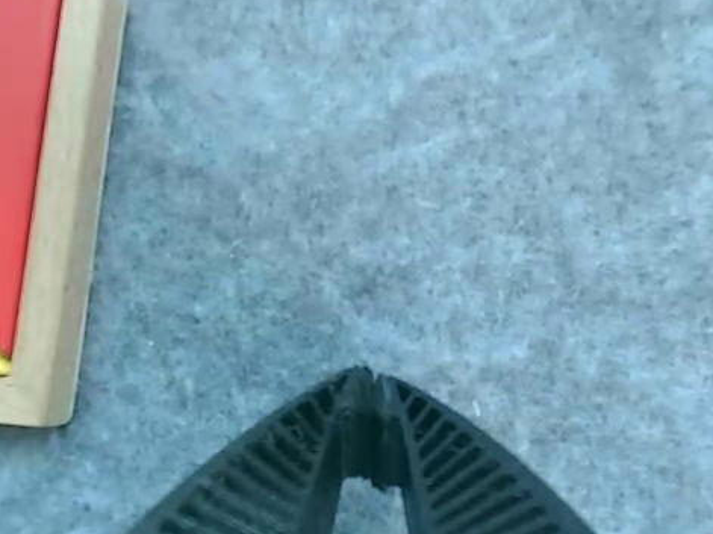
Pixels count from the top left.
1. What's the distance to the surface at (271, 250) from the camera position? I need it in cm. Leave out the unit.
14.5
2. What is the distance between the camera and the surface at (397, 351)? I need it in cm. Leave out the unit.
13.7
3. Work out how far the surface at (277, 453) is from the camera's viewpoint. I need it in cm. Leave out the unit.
10.4
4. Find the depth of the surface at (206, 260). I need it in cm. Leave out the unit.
14.8
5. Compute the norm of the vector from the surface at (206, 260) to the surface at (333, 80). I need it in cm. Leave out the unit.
4.7
